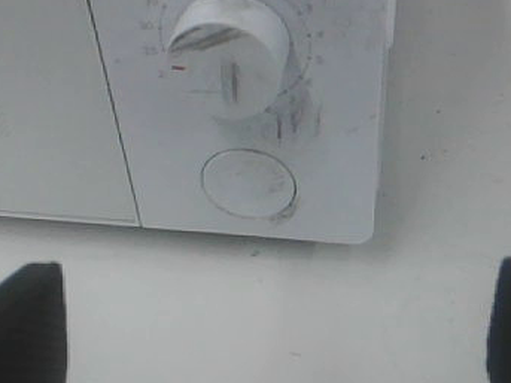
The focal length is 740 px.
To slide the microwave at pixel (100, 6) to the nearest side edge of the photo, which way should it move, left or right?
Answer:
Left
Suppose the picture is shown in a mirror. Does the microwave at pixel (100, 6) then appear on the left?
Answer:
No
